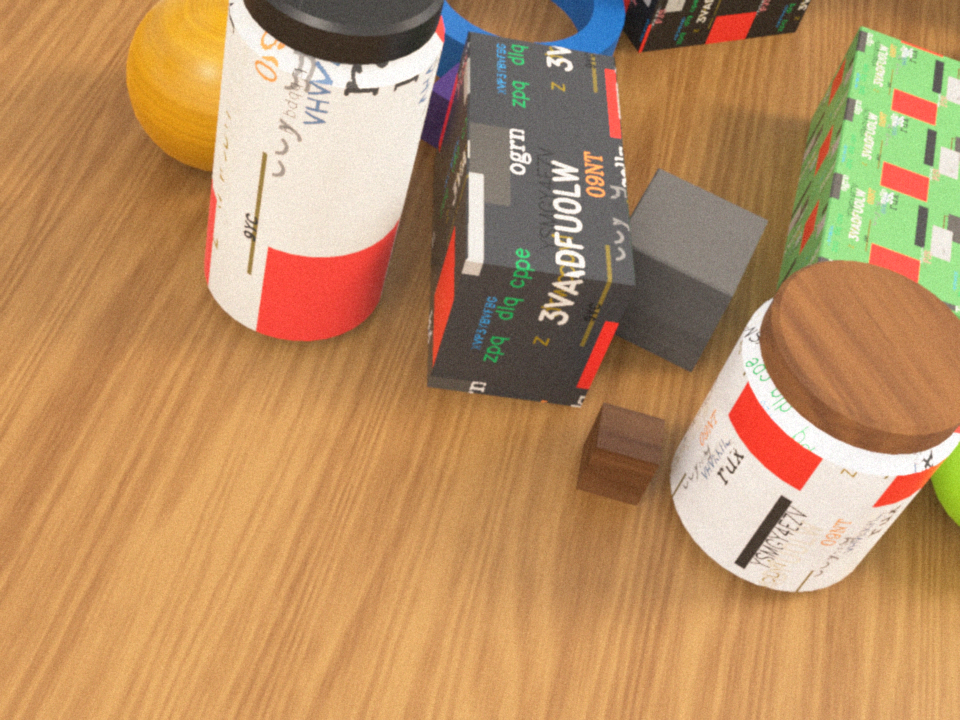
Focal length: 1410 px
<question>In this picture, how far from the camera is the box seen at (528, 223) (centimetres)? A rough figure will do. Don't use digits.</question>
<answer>forty-nine centimetres</answer>
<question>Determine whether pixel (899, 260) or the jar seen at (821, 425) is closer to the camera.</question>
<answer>the jar seen at (821, 425)</answer>
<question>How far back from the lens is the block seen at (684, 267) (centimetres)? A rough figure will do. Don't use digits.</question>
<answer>fifty-three centimetres</answer>
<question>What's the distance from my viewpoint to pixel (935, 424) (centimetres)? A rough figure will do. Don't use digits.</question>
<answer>forty-four centimetres</answer>
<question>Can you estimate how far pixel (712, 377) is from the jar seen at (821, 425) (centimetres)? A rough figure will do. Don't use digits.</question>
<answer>thirteen centimetres</answer>
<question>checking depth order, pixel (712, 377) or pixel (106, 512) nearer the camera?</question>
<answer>pixel (106, 512)</answer>
